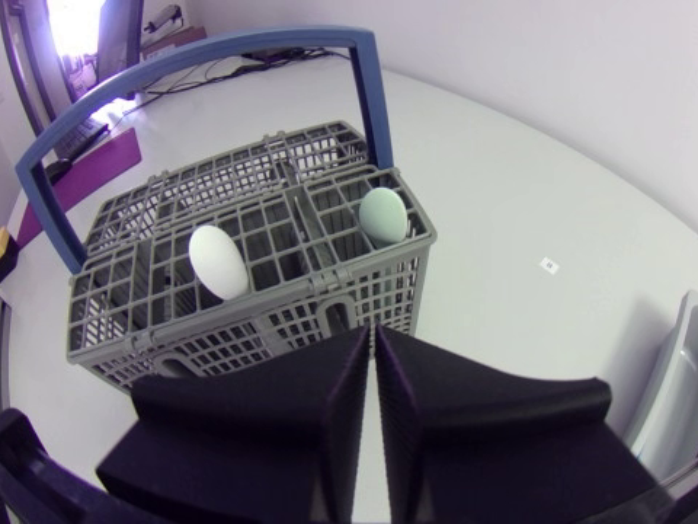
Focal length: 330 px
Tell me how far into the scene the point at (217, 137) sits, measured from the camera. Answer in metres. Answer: I'd estimate 0.514 metres.
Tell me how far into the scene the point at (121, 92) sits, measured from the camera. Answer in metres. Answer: I'd estimate 0.111 metres.
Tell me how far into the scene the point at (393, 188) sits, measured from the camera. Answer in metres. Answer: I'd estimate 0.183 metres.
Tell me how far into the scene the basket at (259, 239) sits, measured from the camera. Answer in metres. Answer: I'd estimate 0.166 metres.
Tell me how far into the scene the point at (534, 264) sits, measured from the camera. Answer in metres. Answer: I'd estimate 0.286 metres.
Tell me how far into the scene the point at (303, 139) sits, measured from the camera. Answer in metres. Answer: I'd estimate 0.235 metres.
